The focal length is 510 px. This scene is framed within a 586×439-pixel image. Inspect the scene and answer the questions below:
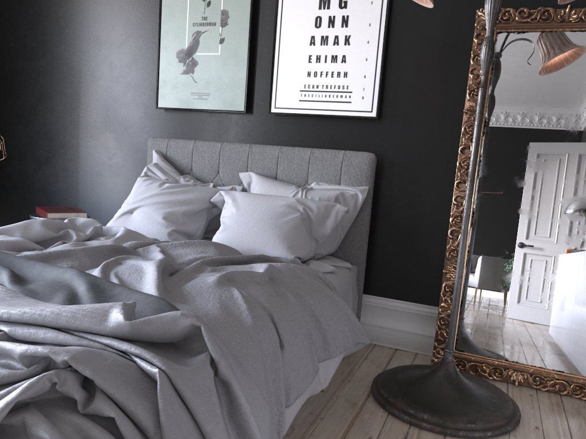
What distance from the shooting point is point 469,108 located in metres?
3.05

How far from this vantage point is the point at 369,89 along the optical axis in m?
3.32

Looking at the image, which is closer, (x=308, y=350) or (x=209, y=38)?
(x=308, y=350)

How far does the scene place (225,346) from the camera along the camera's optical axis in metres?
1.56

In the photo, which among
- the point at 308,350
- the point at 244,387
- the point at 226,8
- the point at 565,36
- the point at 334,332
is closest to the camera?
the point at 244,387

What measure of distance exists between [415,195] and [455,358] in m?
1.06

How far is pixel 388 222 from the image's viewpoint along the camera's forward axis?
3408 mm

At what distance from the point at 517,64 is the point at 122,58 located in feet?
9.66

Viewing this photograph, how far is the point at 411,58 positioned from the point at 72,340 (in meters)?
2.70

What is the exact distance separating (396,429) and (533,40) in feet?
7.54

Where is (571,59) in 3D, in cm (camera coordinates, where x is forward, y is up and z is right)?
(287, 96, 157)

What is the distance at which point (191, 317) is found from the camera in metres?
1.42

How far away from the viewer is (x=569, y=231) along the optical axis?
289 cm

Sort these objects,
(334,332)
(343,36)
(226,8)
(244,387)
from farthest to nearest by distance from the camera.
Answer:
(226,8), (343,36), (334,332), (244,387)

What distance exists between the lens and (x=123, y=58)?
408cm

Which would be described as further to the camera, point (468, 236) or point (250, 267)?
point (468, 236)

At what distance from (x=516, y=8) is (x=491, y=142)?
0.80 metres

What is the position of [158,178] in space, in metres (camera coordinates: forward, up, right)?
(3.57, 0.36, -0.95)

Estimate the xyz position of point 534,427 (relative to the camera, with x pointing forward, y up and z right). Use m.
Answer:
(2.51, -0.98, 1.20)

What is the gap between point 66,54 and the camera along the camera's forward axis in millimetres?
4300

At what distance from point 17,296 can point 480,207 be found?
250 cm

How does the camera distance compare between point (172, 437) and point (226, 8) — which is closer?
point (172, 437)

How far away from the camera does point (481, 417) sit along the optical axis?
8.01 ft
